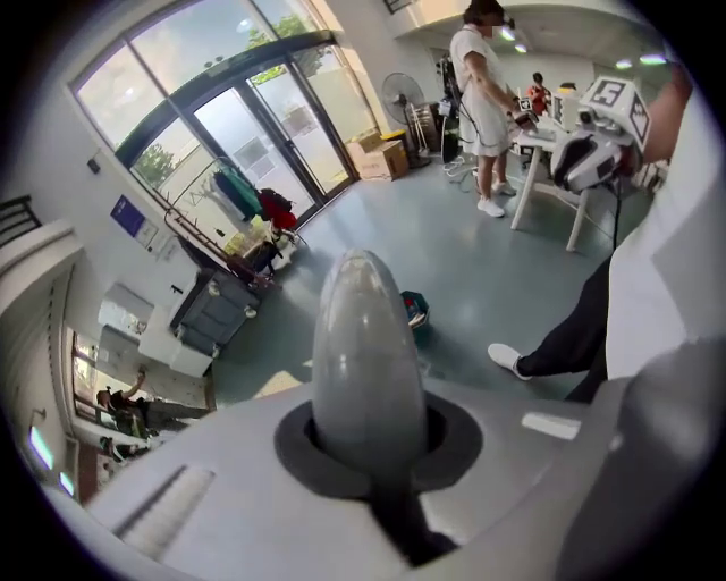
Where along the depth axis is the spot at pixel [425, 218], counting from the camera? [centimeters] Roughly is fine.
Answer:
about 157 centimeters
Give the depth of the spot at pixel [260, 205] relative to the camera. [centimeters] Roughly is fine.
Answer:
about 160 centimeters
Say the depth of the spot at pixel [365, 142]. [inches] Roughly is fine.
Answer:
about 82 inches
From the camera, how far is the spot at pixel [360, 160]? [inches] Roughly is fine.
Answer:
about 92 inches
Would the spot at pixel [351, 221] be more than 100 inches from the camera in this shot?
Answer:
no
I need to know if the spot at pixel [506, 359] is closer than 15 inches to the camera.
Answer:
no
